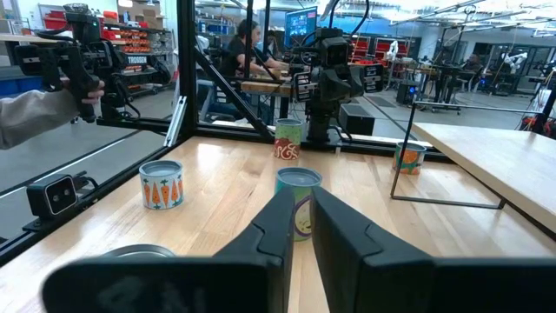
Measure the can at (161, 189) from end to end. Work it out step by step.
Real size ~ 7.9 cm
Opposite edges: (160, 160), (163, 208)
Size in pixels = sqrt((163 - 160)**2 + (208 - 160)**2) = 48 px
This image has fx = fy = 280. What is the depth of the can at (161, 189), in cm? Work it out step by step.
Depth = focal length * real size / size in pixels = 280 * 7.9 / 48 = 46.1 cm
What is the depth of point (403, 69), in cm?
427.5
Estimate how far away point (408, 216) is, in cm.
46.7
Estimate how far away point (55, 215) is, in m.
0.37
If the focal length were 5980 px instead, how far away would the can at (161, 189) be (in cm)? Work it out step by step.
Depth = focal length * real size / size in pixels = 5980 * 7.9 / 48 = 984.2 cm
